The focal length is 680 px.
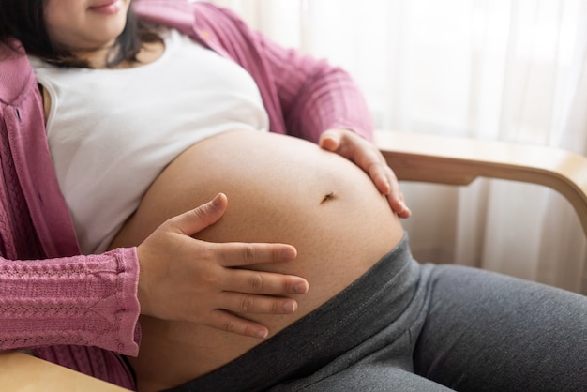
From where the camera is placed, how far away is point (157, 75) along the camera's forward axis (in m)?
1.24

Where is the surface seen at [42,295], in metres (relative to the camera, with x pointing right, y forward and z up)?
(-0.34, 0.93, -0.13)

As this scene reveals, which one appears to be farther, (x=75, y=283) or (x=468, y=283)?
(x=468, y=283)

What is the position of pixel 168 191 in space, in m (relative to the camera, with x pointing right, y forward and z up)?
(-0.20, 1.11, 0.01)

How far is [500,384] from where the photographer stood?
1043 millimetres

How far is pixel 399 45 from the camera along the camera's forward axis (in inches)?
62.9

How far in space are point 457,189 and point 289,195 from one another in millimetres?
738

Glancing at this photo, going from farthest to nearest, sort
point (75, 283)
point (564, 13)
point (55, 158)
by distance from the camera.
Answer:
point (564, 13)
point (55, 158)
point (75, 283)

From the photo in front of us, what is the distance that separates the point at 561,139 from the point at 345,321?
728 mm

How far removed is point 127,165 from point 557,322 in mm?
730

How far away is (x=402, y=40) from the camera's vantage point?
1.59m

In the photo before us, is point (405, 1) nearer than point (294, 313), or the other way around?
point (294, 313)

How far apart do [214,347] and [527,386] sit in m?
0.47

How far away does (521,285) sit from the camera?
117 cm

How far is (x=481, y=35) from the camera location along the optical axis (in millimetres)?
1502

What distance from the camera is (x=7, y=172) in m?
1.04

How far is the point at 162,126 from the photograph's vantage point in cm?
118

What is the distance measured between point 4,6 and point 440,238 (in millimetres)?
1159

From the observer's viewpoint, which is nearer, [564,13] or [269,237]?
[269,237]

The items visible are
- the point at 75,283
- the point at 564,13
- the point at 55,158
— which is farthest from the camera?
the point at 564,13

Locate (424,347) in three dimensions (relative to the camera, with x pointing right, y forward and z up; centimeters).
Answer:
(22, 114, -25)

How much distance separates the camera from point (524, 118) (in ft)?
4.95

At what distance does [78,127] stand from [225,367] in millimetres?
456
